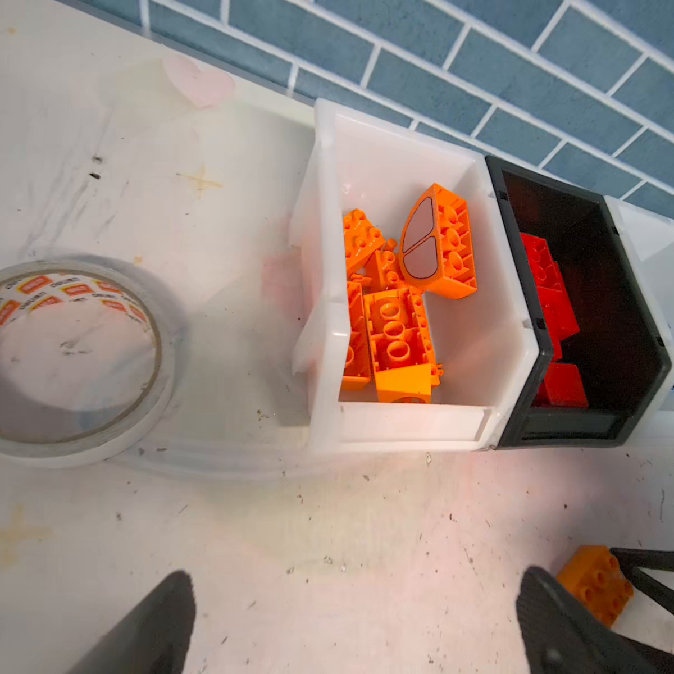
gripper translation to the white bin at pixel (373, 167) (cm; positive means right and down and forward): 1, -8, 22
fingertip plane to the black bin at pixel (616, 349) (cm): 19
lateral correction for the black bin at pixel (616, 349): right
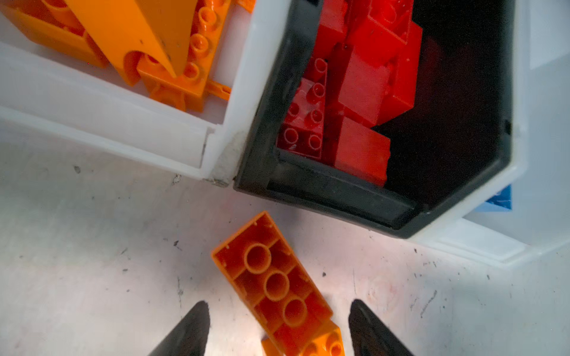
gripper translation to the red lego at pixel (355, 147) (cm; positive means right and down and forward): 5, -5, 6
